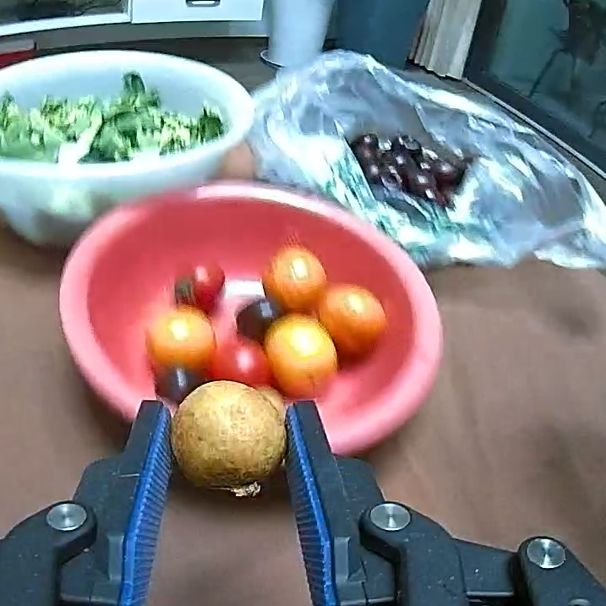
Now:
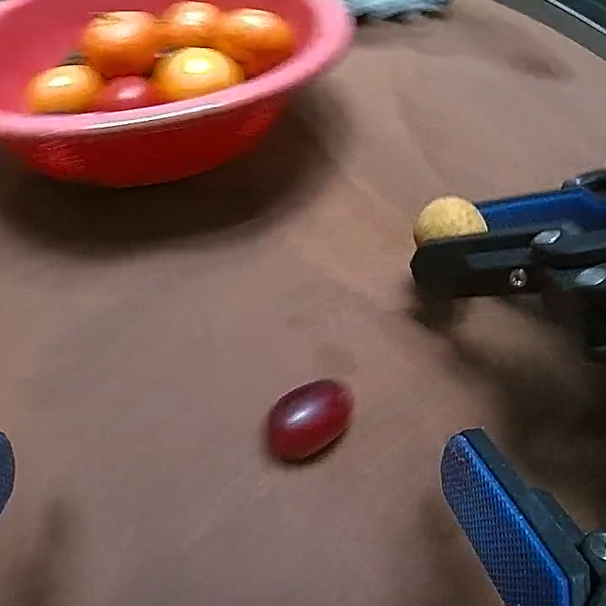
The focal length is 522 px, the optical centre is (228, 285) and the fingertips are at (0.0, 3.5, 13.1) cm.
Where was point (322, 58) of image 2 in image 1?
[425, 383]
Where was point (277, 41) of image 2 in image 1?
[376, 330]
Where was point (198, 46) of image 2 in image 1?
[304, 313]
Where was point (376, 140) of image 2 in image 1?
[430, 415]
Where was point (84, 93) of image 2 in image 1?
[204, 350]
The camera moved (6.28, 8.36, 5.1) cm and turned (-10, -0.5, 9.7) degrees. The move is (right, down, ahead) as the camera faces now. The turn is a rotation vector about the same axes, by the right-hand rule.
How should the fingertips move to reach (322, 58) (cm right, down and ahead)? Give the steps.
Same point in image 1: (425, 383)
Lens distortion: too large to triangulate
Estimated depth ≈ 19.5 cm
Right of the camera ≈ 3.8 cm
Down from the camera ≈ -9.2 cm
Offset = (right, down, depth) − fingertips = (3.8, -9.2, 19.5) − (0.0, 3.5, 13.1) = (3.8, -12.7, 6.4) cm
If I closed now, would that point be between the fingertips? no
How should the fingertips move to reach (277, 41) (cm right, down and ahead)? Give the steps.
Same point in image 1: (376, 330)
Lens distortion: too large to triangulate
Estimated depth ≈ 24.8 cm
Right of the camera ≈ 2.5 cm
Down from the camera ≈ -12.6 cm
Offset = (right, down, depth) − fingertips = (2.5, -12.6, 24.8) − (0.0, 3.5, 13.1) = (2.5, -16.1, 11.7) cm
If I closed now, would that point be between the fingertips? no
